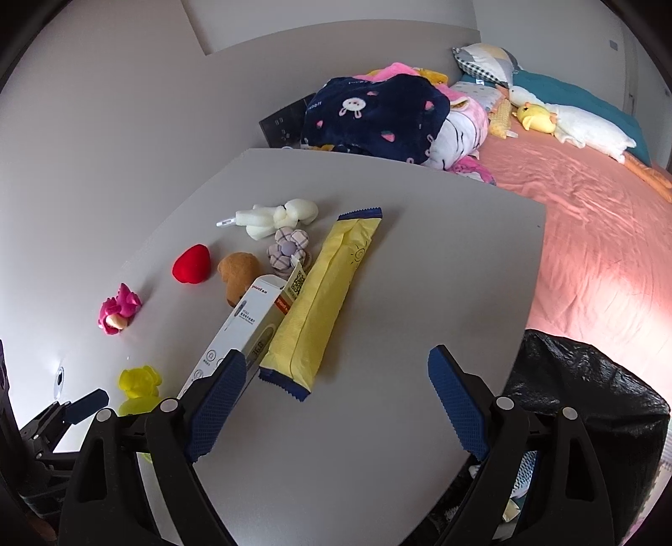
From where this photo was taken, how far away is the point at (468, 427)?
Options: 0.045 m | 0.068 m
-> 0.068 m
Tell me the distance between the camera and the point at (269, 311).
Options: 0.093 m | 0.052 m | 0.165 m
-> 0.165 m
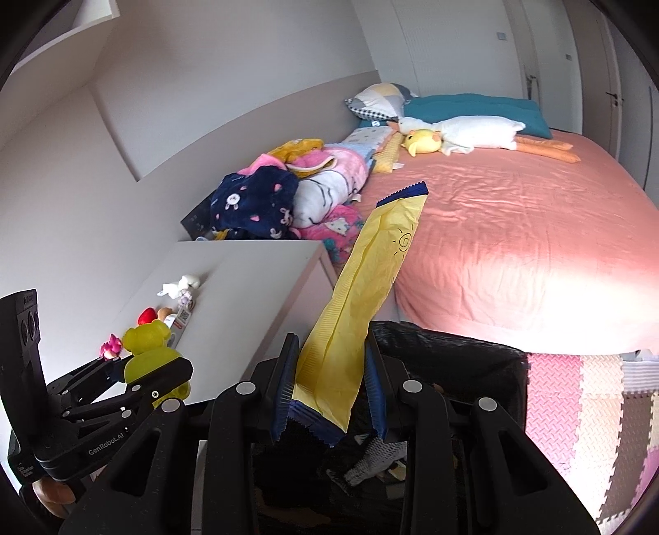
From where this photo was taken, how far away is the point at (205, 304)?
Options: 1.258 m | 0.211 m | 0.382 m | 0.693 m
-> 0.382 m
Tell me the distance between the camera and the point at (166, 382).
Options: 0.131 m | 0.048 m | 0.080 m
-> 0.131 m
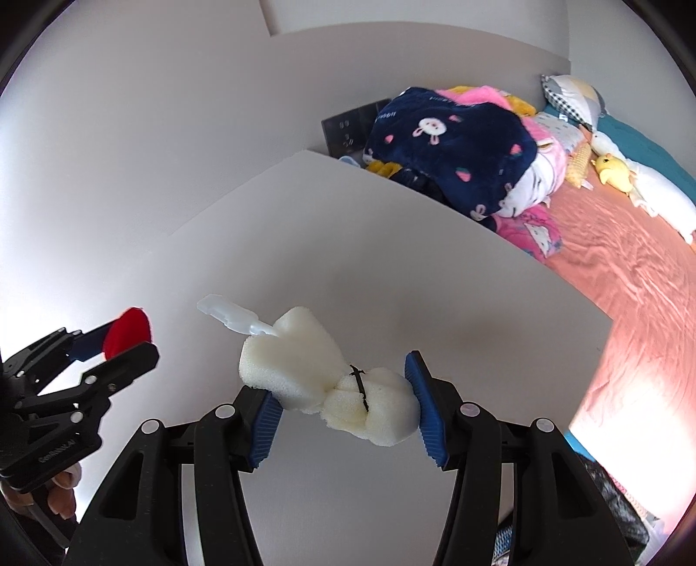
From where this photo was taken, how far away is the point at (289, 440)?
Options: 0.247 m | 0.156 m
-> 0.156 m
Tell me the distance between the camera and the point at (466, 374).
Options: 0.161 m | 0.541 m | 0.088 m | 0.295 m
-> 0.161 m
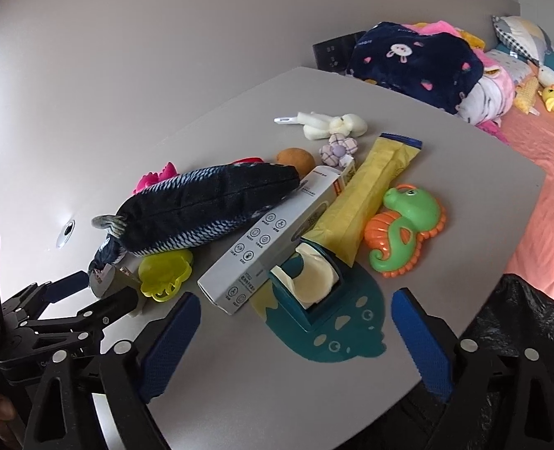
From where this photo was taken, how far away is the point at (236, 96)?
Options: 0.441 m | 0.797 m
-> 0.441 m
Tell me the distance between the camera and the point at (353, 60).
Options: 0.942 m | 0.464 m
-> 0.464 m
